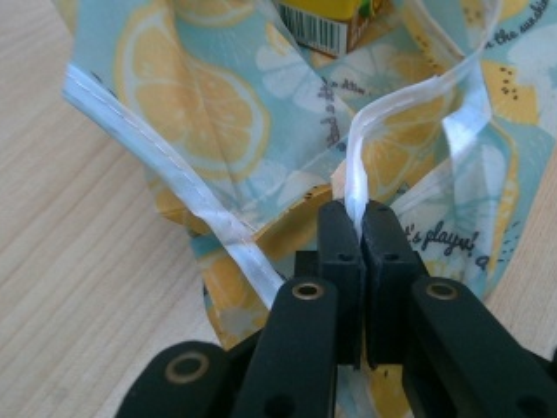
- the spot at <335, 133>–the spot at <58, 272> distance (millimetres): 125
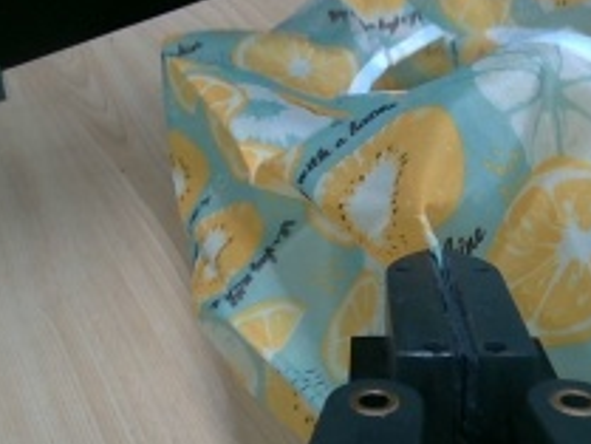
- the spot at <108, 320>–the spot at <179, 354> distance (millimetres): 42
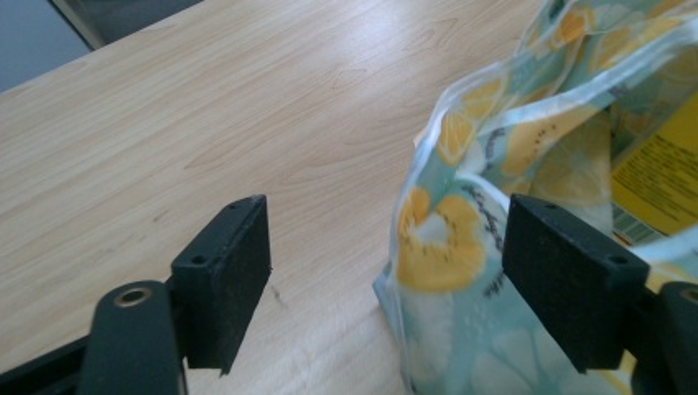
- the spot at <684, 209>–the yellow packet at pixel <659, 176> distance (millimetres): 19
